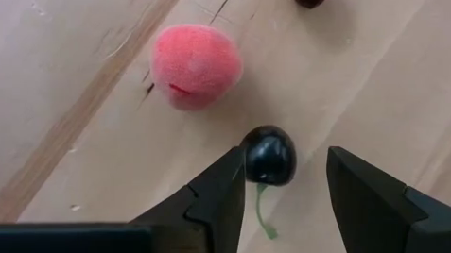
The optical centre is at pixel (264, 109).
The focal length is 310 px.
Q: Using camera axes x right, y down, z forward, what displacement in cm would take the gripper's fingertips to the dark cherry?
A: (-0.7, 0.2, 1.2)
